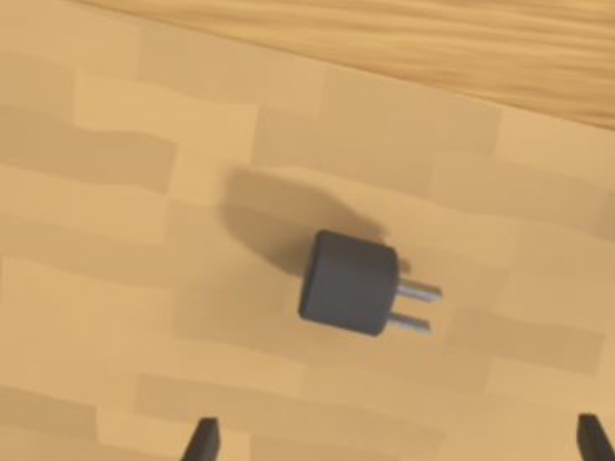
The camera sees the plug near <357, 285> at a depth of 24.1 centimeters.
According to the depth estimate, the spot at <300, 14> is 24.2 centimeters from the camera.
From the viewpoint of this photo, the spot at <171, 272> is 27.6 centimeters away.
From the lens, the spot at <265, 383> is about 29.0 centimeters away.
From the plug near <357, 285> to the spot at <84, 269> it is 9.8 centimeters.
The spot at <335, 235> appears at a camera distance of 25.7 centimeters.
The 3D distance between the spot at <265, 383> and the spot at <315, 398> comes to 2.0 centimeters.
